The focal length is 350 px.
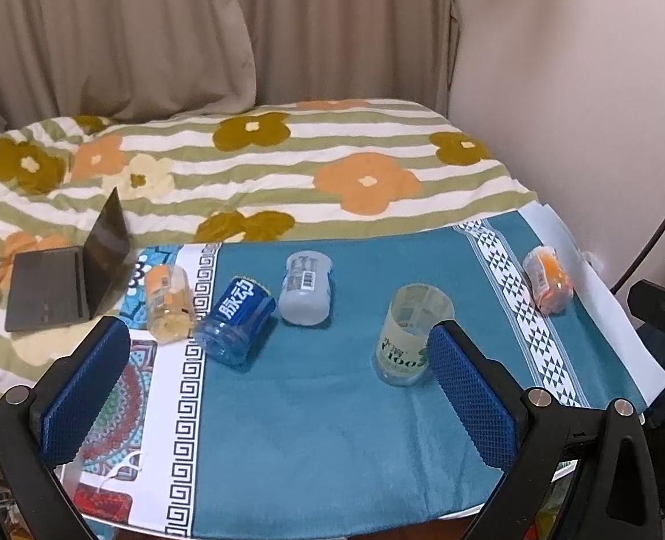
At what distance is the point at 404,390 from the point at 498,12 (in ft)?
4.366

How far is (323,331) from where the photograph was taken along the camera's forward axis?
17.24 inches

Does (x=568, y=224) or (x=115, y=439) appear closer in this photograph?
(x=115, y=439)

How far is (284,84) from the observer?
1.334 meters

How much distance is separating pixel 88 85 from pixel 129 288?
118.8 centimetres

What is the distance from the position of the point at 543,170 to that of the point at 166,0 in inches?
57.47

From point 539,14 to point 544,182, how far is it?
0.570 metres

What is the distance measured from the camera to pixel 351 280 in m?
0.501

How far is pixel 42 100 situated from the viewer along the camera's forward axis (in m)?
0.950

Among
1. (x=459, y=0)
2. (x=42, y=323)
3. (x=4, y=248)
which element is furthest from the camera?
(x=459, y=0)

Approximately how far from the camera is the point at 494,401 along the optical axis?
77 millimetres

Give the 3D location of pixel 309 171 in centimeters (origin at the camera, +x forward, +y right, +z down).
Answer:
(103.6, -6.6, -29.5)

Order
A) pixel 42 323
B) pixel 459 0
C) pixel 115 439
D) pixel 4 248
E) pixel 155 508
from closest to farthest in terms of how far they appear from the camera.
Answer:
pixel 155 508
pixel 115 439
pixel 42 323
pixel 4 248
pixel 459 0

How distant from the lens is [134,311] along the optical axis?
1.435 ft

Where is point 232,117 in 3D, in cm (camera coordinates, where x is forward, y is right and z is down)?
(121.4, -37.1, -57.7)

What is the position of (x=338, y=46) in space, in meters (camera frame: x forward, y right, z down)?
(1.262, 0.052, -0.917)

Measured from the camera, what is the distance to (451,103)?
1466 mm

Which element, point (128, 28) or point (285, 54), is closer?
point (128, 28)

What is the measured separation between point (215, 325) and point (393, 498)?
0.263m

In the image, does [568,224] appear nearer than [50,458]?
No

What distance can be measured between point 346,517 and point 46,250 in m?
0.964

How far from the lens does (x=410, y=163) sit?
1.080 m

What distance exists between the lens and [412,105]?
1437 mm
